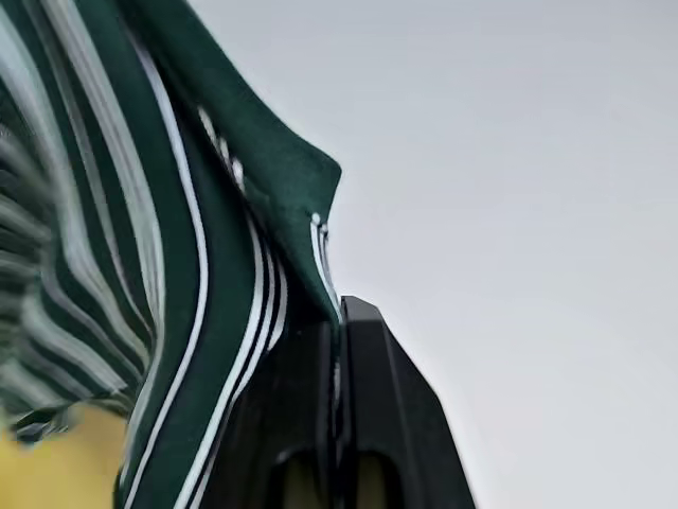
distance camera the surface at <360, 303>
82 millimeters

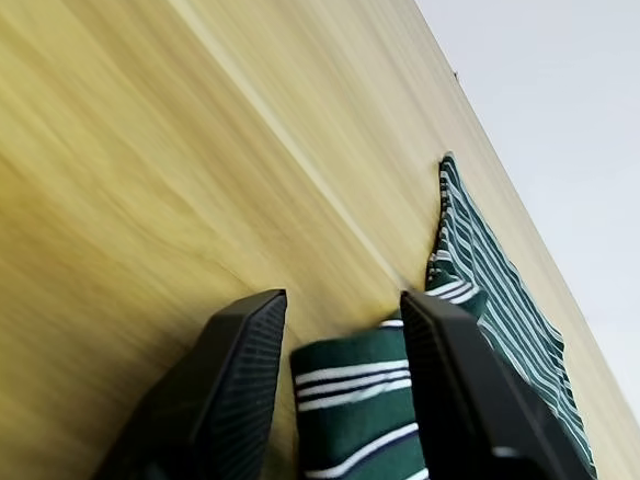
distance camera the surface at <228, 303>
94 millimeters

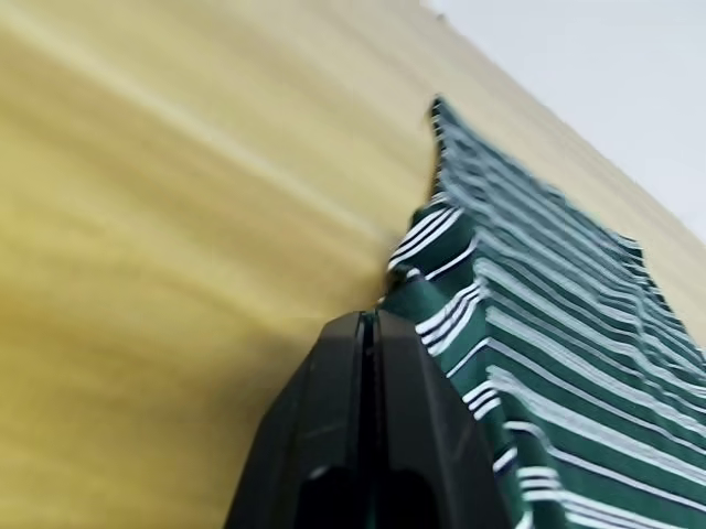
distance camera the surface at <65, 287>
82 millimeters

